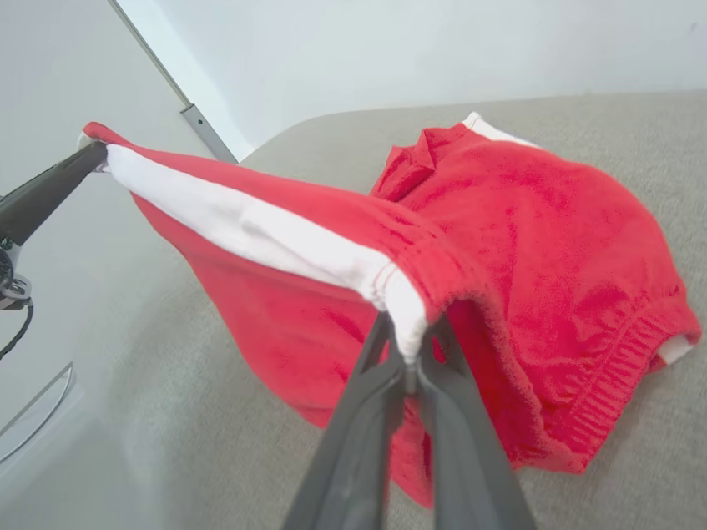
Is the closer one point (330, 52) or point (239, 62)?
point (330, 52)

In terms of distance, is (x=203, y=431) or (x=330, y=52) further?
(x=330, y=52)

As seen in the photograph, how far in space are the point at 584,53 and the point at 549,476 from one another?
512 mm

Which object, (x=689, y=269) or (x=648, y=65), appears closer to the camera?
(x=689, y=269)

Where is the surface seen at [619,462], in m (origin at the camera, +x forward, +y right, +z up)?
(0.158, 0.117, -0.087)

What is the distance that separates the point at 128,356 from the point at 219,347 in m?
0.14

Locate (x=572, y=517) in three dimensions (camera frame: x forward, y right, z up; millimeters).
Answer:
(153, 92, -108)

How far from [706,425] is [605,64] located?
47.1 centimetres

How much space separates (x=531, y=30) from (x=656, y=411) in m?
0.51

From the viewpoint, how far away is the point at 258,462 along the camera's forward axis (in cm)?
26.6

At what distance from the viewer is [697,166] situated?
26.6 cm

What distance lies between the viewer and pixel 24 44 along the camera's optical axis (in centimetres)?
84.9

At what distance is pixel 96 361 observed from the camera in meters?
0.49

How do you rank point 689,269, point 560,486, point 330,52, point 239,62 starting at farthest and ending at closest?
point 239,62 → point 330,52 → point 689,269 → point 560,486

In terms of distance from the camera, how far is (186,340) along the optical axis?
42.0cm

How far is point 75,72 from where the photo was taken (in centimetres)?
89.1

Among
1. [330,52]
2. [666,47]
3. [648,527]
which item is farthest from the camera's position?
[330,52]

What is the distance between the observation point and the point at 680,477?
5.60 inches

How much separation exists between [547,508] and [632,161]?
26.0cm

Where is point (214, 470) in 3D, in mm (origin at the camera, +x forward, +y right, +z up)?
(282, -93, -137)

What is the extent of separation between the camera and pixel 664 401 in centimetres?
16.7

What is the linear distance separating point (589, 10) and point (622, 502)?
524 millimetres

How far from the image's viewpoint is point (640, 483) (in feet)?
0.49
